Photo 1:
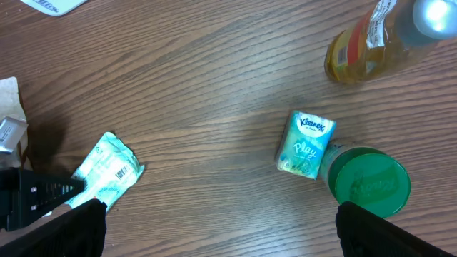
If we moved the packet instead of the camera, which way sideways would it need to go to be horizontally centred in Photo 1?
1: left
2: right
2
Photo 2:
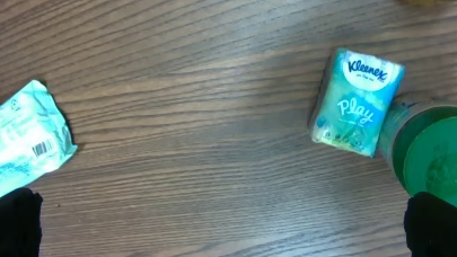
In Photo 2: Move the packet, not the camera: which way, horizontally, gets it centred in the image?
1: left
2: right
2
